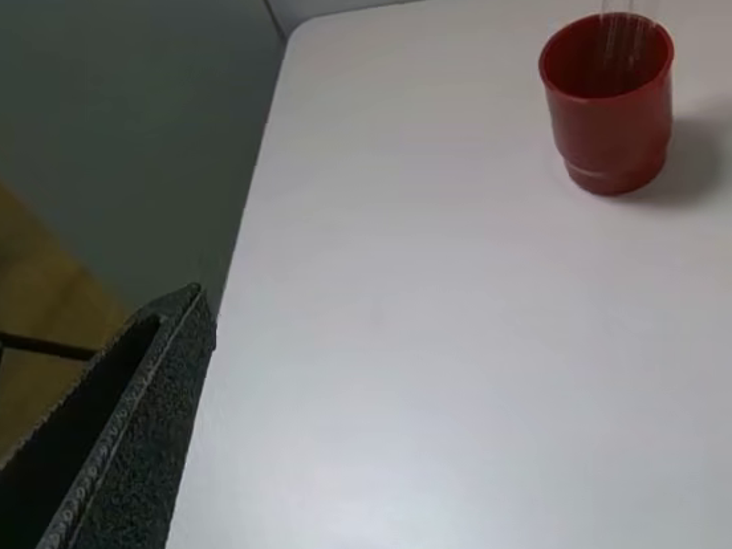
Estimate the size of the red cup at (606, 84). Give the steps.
Real size ≈ 11.4 cm
Opposite edges: (606, 15), (606, 195)
Size in pixels = 195 − 15 = 180 px
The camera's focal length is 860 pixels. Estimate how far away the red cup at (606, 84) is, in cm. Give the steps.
Distance from the camera = focal length × real size / size in pixels = 860 × 11.4 / 180 = 54.5 cm
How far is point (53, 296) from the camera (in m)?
1.79
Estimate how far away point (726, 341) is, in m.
0.50
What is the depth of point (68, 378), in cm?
164.6
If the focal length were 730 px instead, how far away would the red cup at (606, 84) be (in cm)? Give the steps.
Distance from the camera = focal length × real size / size in pixels = 730 × 11.4 / 180 = 46.2 cm
